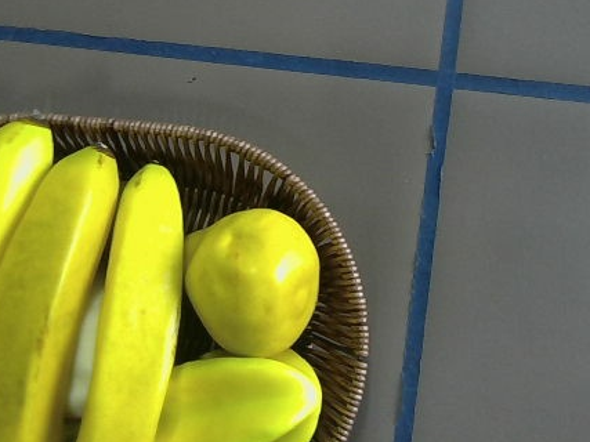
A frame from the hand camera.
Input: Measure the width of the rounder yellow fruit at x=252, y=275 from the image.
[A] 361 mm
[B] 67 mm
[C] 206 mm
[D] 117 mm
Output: B
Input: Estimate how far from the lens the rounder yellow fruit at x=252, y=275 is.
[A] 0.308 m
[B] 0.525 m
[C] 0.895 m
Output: A
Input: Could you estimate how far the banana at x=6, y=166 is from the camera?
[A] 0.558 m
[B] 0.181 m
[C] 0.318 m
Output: C
